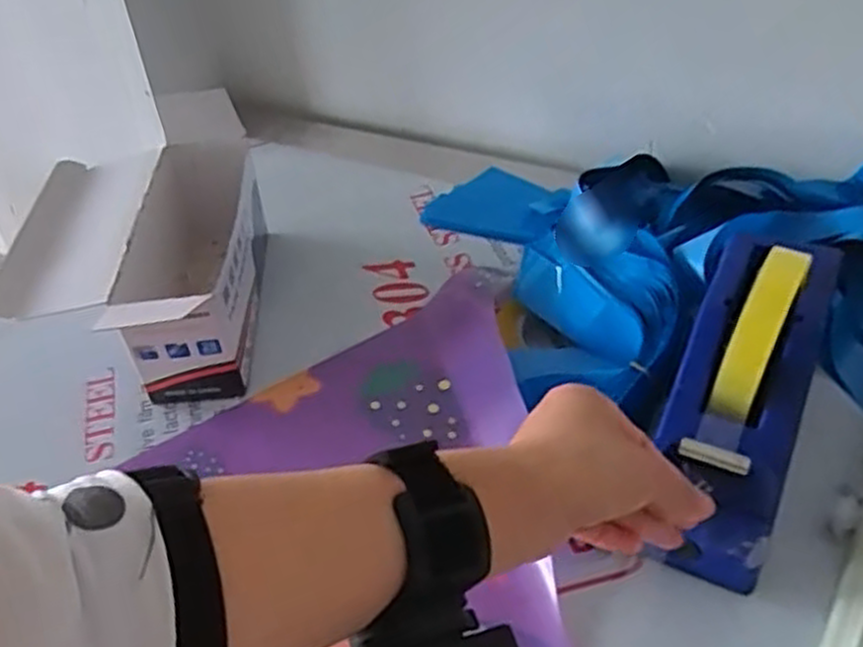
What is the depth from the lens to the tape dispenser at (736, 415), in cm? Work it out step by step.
Edge pixels: (780, 244), (690, 576)
Actual size parallel to the image plane ≈ 18.8 cm
Apparent size = √((780 − 690)² + (576 − 244)²) = 344 px
Focal length ≈ 780 px
Distance = focal length × actual size / apparent size = 780 × 18.8 / 344 = 42.6 cm
